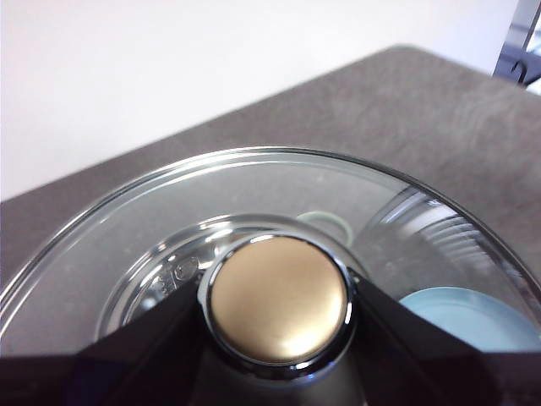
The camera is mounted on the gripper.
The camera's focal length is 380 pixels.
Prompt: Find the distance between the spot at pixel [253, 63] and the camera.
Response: 80.1 cm.

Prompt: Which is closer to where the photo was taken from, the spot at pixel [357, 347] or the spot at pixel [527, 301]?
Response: The spot at pixel [357, 347].

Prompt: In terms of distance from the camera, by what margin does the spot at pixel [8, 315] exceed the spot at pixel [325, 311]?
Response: 6.0 cm.

